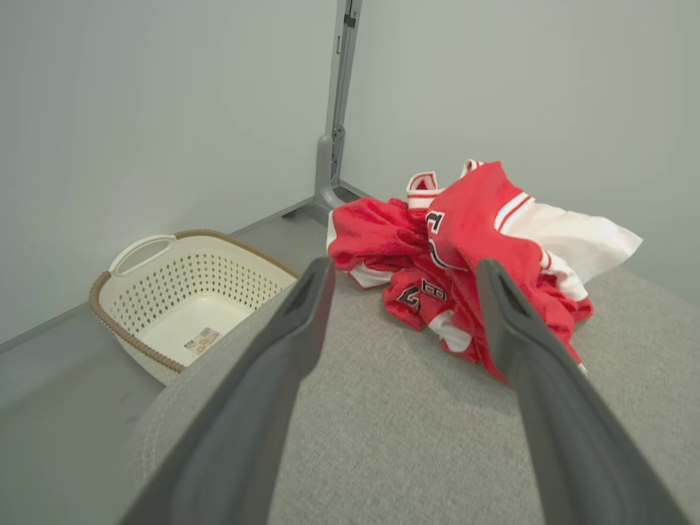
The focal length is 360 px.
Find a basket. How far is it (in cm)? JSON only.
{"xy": [179, 292], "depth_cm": 68.4}
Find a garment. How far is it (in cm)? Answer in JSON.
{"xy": [463, 256], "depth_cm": 22.7}
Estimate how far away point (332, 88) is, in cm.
81.3
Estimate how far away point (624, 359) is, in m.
0.321
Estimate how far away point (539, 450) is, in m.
0.065
